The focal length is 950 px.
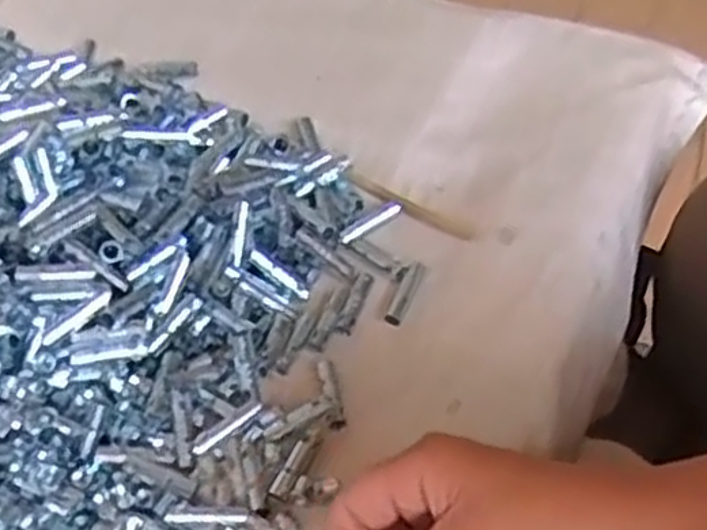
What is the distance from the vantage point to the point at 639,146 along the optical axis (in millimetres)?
613

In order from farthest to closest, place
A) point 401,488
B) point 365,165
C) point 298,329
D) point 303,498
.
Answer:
point 365,165
point 298,329
point 303,498
point 401,488

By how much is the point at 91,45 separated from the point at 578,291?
39.2 centimetres

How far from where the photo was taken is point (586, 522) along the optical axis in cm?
36.4

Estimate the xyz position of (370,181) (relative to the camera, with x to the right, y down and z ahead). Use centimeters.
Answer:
(1.1, -5.3, 60.8)

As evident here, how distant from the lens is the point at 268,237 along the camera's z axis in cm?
57.9

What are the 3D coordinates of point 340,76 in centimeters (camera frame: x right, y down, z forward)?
(-0.9, -13.0, 66.6)

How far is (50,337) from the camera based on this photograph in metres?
0.515

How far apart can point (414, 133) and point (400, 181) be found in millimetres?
40

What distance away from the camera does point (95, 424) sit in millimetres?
502

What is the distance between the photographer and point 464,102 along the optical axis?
2.072 ft

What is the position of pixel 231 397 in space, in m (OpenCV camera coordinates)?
(-0.068, 0.074, 0.527)

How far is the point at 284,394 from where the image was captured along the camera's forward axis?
1.736ft

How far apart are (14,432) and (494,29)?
41.0 centimetres

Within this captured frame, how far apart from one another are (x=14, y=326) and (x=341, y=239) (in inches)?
7.57

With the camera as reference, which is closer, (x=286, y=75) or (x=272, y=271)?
(x=272, y=271)

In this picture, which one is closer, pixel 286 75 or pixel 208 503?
pixel 208 503

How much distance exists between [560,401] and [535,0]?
1.428 meters

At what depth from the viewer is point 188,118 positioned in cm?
63.1

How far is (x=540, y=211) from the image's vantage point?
0.566m

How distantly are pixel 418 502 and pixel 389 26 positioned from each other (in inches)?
15.97

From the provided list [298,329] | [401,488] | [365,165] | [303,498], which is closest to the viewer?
[401,488]

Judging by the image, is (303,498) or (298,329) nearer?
(303,498)
